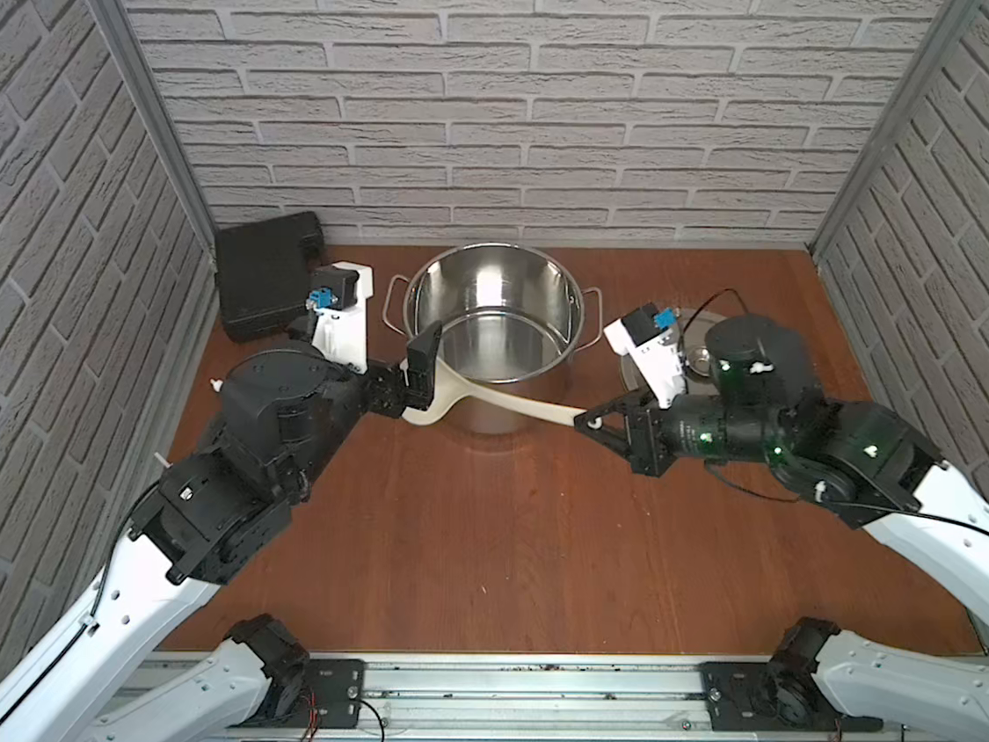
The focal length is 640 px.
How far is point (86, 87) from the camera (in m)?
0.88
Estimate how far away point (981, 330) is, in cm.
86.6
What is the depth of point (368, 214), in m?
1.23
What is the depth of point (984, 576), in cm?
41.7
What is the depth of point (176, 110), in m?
1.04
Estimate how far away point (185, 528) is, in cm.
43.7
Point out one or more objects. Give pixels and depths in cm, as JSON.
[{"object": "black plastic tool case", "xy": [258, 256], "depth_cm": 113.4}]
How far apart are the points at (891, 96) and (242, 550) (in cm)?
111.6
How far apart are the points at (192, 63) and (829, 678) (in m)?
1.14
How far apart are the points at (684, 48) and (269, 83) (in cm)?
64.8
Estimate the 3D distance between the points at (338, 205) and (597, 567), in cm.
77.1
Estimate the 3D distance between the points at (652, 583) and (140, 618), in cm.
63.9
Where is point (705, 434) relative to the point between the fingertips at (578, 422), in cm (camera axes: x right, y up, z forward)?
9.4, 0.8, -10.4
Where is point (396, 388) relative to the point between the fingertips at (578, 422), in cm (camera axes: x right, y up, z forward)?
-17.2, 4.7, -9.3
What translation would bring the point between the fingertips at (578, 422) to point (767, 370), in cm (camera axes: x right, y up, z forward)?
11.7, 7.0, -17.3
